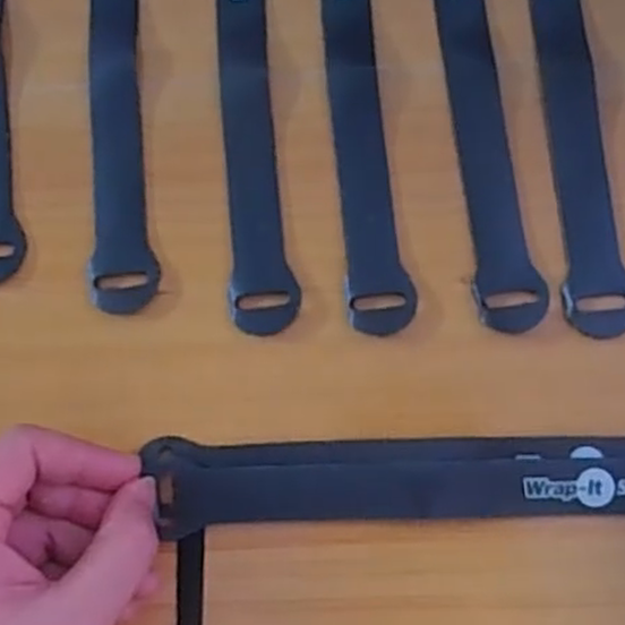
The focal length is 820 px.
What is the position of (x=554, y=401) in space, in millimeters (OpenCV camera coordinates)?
(85, 31, 291)

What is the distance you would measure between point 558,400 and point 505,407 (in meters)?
0.02

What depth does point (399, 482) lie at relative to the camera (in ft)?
0.95

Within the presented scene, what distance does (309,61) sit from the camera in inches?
12.74

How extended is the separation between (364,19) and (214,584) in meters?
0.22

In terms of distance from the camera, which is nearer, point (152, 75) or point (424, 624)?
point (424, 624)

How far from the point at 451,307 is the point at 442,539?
8.1 centimetres

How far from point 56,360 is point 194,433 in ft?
0.19

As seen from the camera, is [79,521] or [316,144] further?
[316,144]

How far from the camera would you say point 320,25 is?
1.072 ft

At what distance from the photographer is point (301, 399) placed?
0.981 feet

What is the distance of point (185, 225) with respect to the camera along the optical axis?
1.025 feet

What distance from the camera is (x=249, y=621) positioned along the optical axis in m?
0.29

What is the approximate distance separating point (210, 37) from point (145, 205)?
7.5 centimetres

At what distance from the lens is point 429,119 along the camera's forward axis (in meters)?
0.31

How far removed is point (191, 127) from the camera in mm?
321

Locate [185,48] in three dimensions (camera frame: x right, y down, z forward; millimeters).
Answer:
(-52, -107, 329)

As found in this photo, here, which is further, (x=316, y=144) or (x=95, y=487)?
(x=316, y=144)

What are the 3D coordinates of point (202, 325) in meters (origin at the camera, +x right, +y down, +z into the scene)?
(-0.041, 0.005, 0.305)

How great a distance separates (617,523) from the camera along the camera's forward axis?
0.28 meters

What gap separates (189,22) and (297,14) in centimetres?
4.4
